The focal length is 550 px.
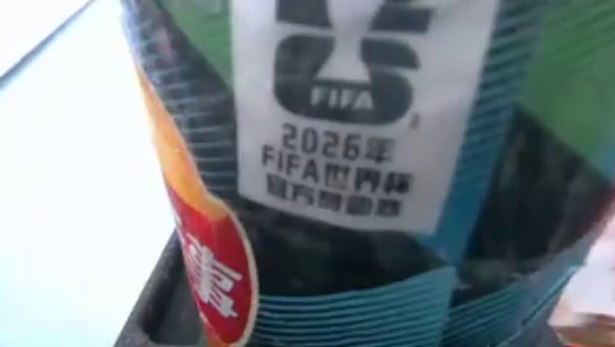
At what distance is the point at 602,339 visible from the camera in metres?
0.244

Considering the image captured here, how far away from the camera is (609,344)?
0.245m

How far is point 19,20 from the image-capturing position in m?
1.819

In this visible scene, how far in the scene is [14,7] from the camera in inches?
70.28

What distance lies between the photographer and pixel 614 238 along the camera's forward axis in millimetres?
212
